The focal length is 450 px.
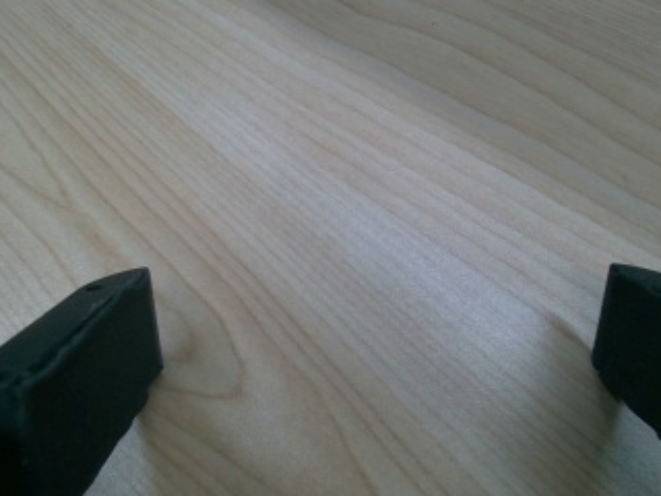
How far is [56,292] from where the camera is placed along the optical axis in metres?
0.105

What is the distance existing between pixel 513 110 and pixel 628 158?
1.31 inches

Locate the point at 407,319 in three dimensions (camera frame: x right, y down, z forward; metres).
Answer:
(0.017, 0.016, 0.101)

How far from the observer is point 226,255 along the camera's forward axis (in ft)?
0.356

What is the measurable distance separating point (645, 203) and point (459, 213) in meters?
0.048

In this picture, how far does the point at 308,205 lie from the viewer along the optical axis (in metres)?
0.114

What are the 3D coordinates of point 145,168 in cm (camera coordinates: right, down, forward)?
(-4.9, -2.1, 12.0)

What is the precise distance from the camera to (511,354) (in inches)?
3.81

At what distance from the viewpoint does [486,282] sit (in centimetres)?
10.4

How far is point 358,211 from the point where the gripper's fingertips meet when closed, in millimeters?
16

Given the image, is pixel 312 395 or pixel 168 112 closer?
pixel 312 395

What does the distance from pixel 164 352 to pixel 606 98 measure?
138 mm

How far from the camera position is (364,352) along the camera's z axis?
0.320 ft

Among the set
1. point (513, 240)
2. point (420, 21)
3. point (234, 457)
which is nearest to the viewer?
point (234, 457)

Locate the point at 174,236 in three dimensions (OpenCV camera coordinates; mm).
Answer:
(-38, -3, 111)

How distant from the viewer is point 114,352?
0.225 feet

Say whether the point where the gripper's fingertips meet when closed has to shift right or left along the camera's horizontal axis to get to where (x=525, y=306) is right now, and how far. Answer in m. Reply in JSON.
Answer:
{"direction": "right", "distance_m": 0.034}

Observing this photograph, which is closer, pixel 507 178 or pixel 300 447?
pixel 300 447

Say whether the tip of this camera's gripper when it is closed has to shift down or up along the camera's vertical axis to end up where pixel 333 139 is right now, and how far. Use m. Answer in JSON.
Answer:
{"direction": "up", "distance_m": 0.036}

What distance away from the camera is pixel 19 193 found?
0.383 ft

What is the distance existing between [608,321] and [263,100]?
10.3cm

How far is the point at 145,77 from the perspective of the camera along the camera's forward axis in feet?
0.444

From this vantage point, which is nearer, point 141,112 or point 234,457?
point 234,457

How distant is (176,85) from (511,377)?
120 mm

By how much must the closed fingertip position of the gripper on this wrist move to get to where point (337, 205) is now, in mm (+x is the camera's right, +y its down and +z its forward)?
(-8, -17, 2)

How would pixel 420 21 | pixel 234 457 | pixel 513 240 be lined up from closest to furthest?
pixel 234 457 < pixel 513 240 < pixel 420 21
